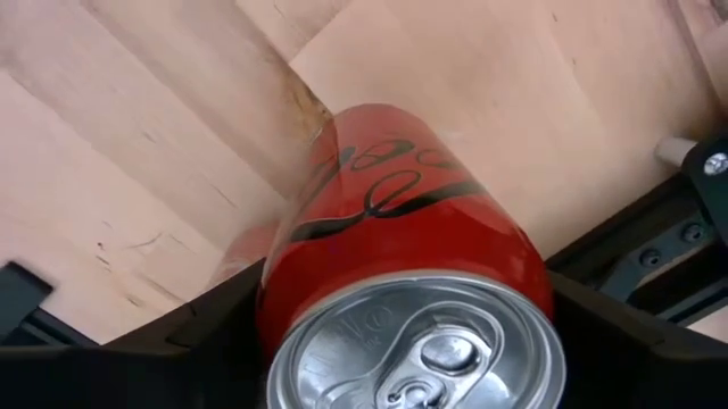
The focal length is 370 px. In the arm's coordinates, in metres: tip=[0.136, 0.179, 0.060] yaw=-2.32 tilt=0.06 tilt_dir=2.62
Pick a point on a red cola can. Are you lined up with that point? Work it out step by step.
Red cola can: at (411, 283)
Going straight down, the gripper lands at: (397, 269)
Gap right in the picture: about -0.003 m
Gap up in the picture: about 0.025 m (measured parallel to the ground, though from here the point appears below the landing spot)
Picture right, in the arm's axes = (cos(yaw), sin(yaw)) = (cos(-2.32), sin(-2.32)) = (-0.681, -0.732)
Picture up, in the arm's axes = (-sin(yaw), cos(yaw)) = (0.732, -0.681)
Move = gap right * picture right + gap up * picture up = -0.003 * (-0.681, -0.732) + 0.025 * (0.732, -0.681) = (0.020, -0.015) m
Goal = tip + move = (0.136, 0.179) + (0.020, -0.015) = (0.156, 0.164) m
Distance to move = sqrt(0.020^2 + (-0.015)^2) = 0.025 m
Lined up (within 0.02 m)? 0.025 >= 0.02, so no
